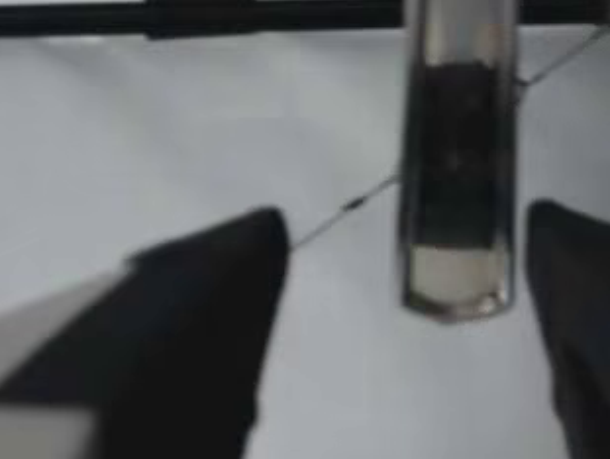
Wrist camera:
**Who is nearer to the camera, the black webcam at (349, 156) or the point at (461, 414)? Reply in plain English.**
I don't see a black webcam.

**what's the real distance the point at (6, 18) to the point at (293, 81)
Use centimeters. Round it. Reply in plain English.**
Estimated: 22 cm.

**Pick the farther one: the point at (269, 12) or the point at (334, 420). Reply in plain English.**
The point at (269, 12) is further.

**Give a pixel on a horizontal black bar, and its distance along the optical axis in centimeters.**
(130, 16), 95 cm

